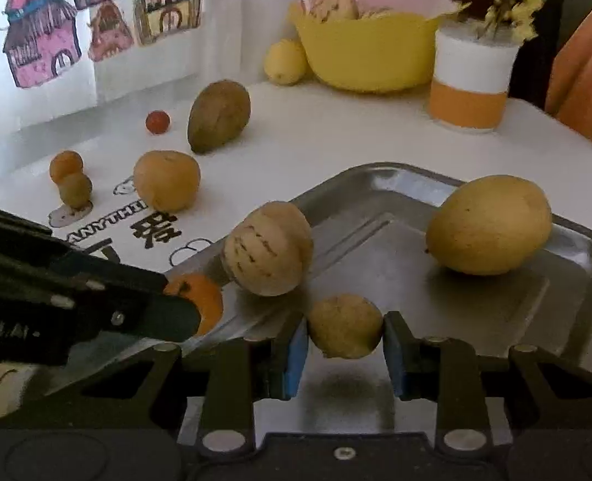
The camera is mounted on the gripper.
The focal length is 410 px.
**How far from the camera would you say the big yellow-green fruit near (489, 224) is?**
~183 millimeters

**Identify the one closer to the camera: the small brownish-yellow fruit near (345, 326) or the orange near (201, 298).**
The small brownish-yellow fruit

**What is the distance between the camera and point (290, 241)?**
~191 millimeters

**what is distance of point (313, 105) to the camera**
~424 millimeters

